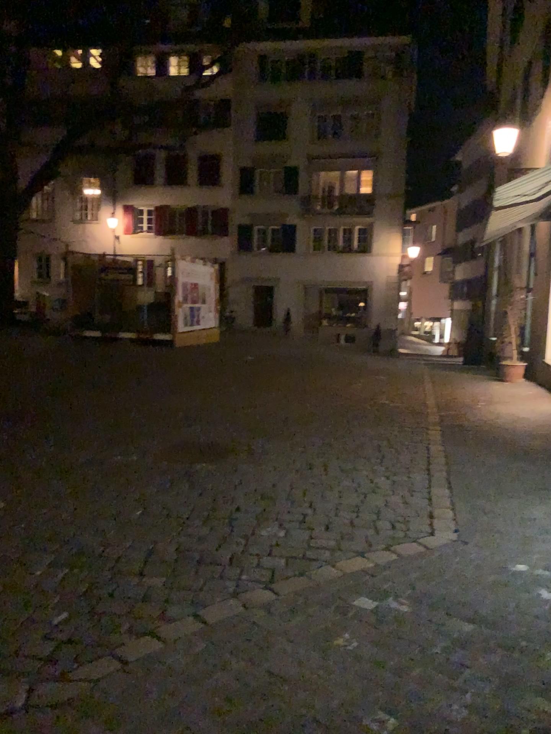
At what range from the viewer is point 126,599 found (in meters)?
2.88

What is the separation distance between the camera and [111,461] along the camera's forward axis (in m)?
4.98

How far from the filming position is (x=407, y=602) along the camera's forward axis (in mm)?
2854

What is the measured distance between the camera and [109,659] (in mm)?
2416

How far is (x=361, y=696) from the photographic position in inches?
86.7

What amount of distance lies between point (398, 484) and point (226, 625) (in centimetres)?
222

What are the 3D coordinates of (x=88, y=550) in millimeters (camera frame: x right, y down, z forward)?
(-1030, 1066, 3387)

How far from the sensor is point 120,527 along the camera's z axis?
12.2 ft

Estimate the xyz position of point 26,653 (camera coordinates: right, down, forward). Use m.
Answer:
(-1.00, 1.18, 2.44)

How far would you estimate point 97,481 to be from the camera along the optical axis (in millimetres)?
4492

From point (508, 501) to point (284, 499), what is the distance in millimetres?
1530

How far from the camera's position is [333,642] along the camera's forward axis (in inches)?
99.7

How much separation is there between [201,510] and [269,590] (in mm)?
1161

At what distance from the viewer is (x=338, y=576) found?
3.12 m

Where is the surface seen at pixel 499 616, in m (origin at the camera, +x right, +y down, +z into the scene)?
(1.00, 1.15, 2.72)

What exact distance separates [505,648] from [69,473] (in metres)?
3.33
